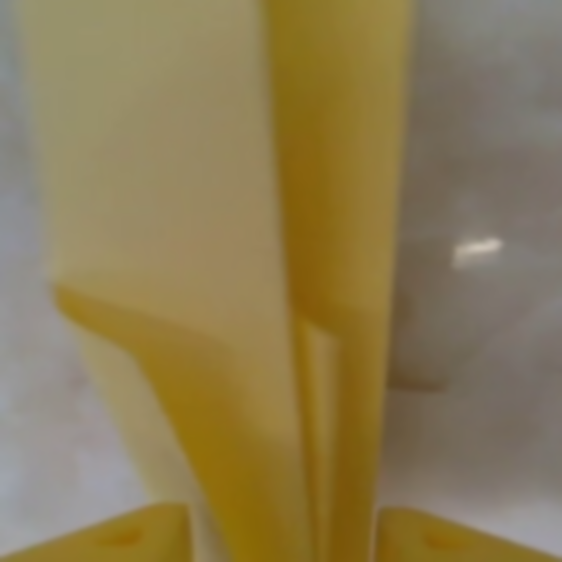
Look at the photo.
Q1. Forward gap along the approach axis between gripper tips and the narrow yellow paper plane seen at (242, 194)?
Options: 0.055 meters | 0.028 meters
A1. 0.055 meters

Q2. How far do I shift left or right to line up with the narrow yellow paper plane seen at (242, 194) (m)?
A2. left by 0.008 meters

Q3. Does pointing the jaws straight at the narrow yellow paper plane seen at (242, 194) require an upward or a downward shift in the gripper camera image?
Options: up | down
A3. up

